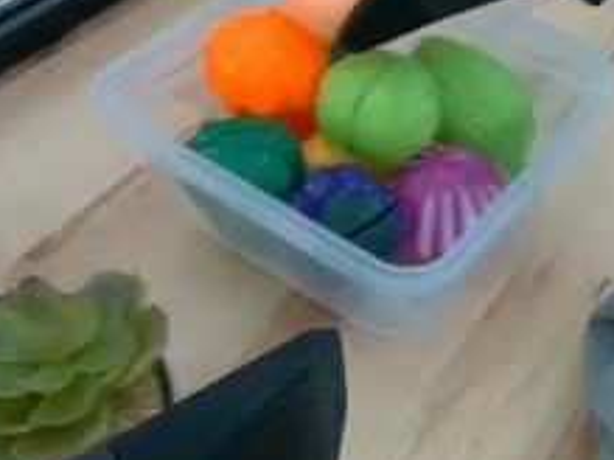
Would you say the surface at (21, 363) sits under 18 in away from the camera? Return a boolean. true
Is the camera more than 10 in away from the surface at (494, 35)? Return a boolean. true
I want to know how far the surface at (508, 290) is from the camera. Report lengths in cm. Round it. The depth is 40 cm.
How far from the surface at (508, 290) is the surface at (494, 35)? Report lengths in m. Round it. The distance is about 0.12 m.
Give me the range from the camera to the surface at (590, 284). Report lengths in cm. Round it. I'd estimate 40 cm.
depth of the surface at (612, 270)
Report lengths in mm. Maybe 401 mm.
